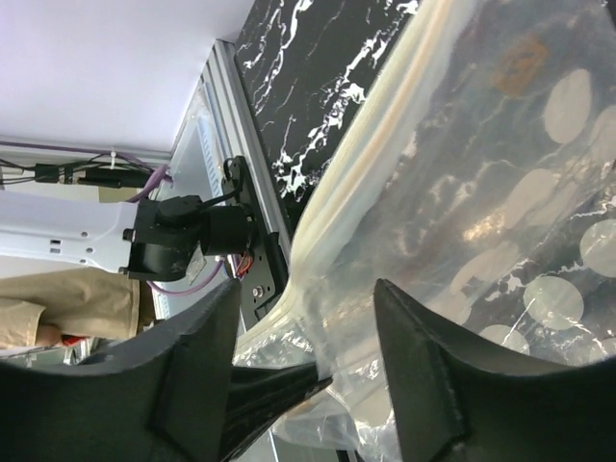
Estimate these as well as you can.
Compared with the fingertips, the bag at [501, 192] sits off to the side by 12 centimeters right.
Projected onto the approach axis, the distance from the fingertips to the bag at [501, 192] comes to 9 centimeters.
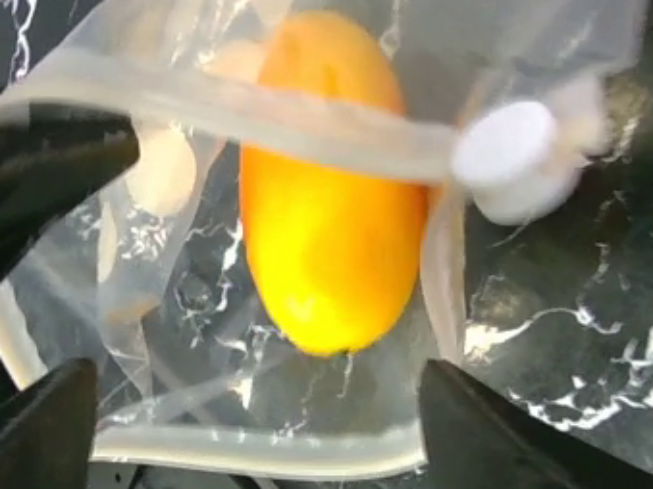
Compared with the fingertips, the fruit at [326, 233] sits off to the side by 2 centimeters right.
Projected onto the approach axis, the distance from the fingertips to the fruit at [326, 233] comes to 7 centimeters.
